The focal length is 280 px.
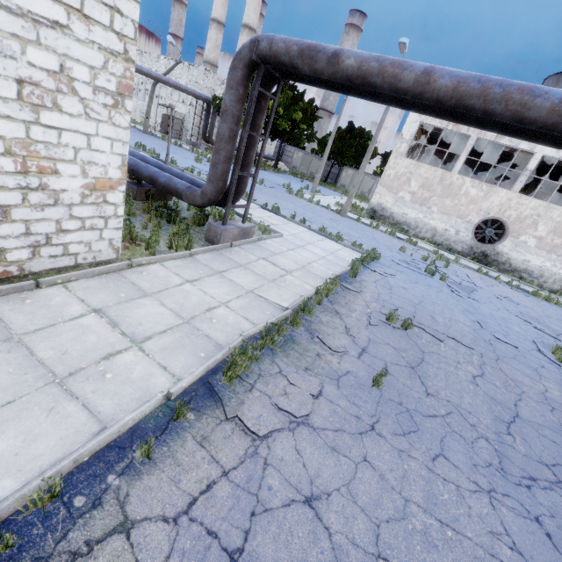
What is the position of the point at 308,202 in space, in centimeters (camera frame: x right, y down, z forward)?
(221, -628, 2245)

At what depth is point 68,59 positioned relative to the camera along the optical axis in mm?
4008

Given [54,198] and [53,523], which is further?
[54,198]

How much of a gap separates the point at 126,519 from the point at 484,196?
25703 millimetres

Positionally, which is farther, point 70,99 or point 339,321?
point 339,321

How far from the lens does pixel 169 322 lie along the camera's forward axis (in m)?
4.84

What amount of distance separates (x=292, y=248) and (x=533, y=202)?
19.5 metres

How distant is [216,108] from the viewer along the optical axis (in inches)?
1140

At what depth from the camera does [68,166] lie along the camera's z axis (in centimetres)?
461

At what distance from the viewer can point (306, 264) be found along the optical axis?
9.57m

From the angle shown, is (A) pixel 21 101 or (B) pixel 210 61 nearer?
(A) pixel 21 101

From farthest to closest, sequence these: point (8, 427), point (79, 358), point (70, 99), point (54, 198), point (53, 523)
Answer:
point (54, 198) > point (70, 99) > point (79, 358) > point (8, 427) > point (53, 523)

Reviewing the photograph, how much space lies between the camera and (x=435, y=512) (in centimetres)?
338

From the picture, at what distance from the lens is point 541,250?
64.8 ft

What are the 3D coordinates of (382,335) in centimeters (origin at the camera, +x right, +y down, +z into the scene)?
(248, 132, 688)

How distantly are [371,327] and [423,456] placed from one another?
128 inches

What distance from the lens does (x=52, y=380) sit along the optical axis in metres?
3.34

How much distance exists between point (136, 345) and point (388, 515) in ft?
12.8

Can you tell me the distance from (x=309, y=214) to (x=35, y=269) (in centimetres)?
1490

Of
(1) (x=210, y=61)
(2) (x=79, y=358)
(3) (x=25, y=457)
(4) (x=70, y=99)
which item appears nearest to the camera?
(3) (x=25, y=457)

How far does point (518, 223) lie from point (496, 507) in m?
22.7

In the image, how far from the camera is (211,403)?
3.74 m

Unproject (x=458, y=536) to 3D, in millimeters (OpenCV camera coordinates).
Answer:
(2036, 2930, 3217)
